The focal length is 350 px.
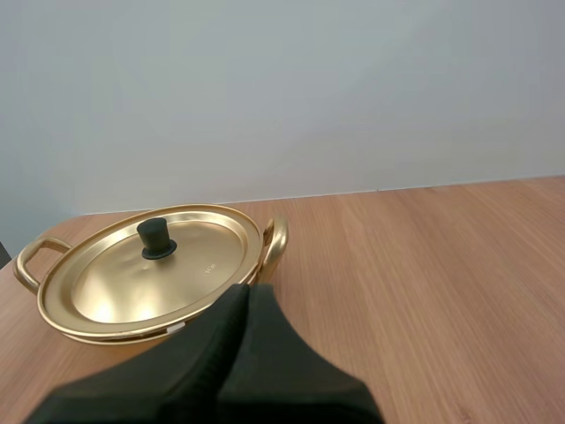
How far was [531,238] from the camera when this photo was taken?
36.9 centimetres

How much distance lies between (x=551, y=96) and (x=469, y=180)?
14.0 cm

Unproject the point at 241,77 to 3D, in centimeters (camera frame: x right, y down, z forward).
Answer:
(-5.8, -16.3, 41.7)

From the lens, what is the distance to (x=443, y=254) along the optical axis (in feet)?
1.174

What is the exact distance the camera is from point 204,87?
42.3 cm

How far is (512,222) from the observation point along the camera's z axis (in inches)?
15.72

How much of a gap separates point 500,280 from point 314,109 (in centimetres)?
28.2

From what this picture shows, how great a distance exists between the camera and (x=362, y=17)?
1.271 ft

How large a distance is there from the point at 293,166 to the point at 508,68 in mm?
294

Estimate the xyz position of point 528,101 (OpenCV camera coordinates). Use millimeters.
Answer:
(309, -142, 439)

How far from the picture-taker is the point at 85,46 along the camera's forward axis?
1.292ft

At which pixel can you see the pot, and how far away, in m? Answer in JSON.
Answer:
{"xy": [274, 248], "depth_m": 0.248}

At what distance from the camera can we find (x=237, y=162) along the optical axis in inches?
18.70

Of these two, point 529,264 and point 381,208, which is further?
point 381,208

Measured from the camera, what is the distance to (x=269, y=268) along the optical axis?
0.249 metres

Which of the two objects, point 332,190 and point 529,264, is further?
point 332,190

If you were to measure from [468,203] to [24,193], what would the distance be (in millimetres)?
619

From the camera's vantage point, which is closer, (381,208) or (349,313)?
(349,313)
